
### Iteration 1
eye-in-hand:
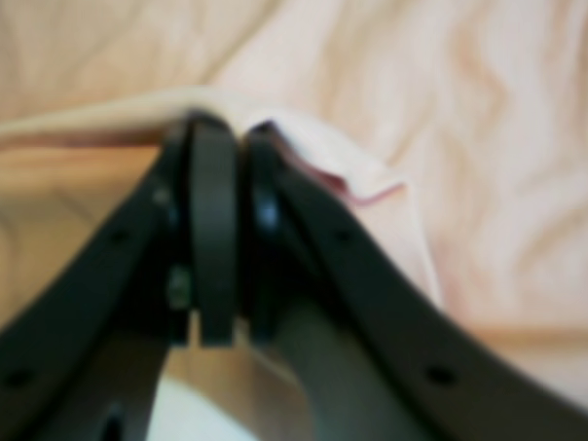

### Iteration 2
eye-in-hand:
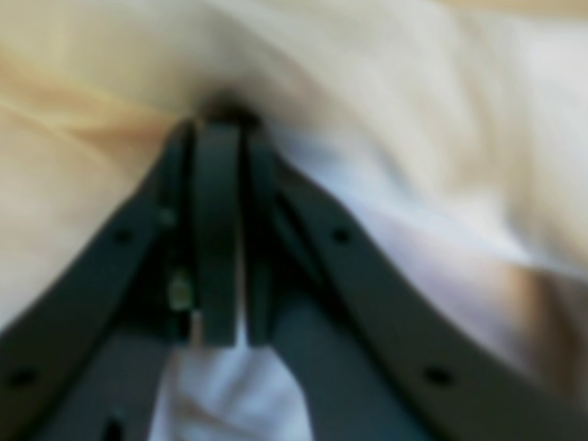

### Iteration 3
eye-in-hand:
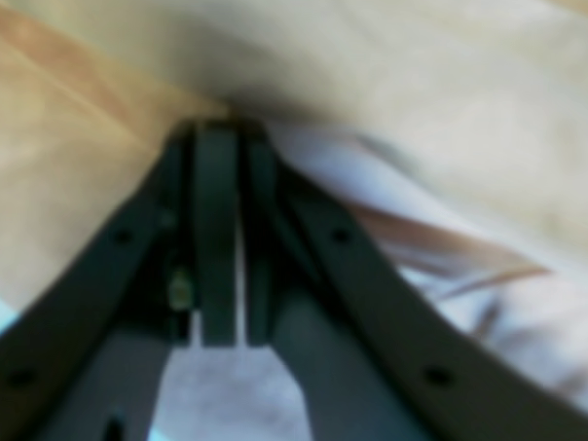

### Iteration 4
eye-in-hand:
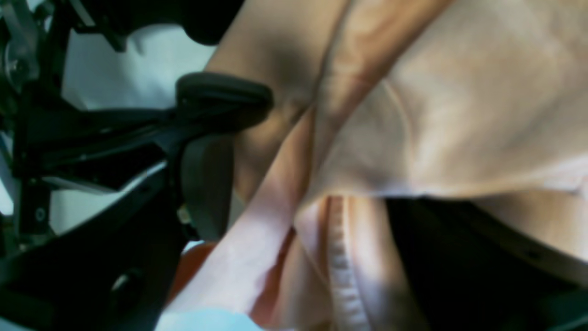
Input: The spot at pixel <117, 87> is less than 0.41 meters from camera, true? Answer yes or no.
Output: Yes
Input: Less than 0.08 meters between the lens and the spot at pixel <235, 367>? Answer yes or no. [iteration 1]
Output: No
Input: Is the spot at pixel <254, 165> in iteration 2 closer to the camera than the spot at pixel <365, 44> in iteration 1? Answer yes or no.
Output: Yes
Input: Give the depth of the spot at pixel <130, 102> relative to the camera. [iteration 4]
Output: 0.19 meters
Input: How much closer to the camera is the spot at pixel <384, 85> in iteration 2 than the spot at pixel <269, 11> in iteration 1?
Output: 0.08 meters
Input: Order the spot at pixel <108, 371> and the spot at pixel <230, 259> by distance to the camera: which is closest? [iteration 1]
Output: The spot at pixel <108, 371>
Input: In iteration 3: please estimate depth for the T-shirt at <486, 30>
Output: 0.11 meters
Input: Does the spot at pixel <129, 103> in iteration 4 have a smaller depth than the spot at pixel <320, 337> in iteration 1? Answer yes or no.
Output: No
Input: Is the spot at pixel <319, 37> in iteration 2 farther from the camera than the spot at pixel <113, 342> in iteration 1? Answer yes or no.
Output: Yes
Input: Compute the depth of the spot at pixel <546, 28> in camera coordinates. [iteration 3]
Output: 0.11 meters
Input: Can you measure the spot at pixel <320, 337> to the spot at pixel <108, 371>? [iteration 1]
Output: 0.03 meters
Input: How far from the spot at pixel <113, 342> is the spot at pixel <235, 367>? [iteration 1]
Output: 0.11 meters
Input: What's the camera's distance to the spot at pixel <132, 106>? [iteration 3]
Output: 0.13 meters
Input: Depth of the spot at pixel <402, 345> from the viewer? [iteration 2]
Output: 0.07 meters
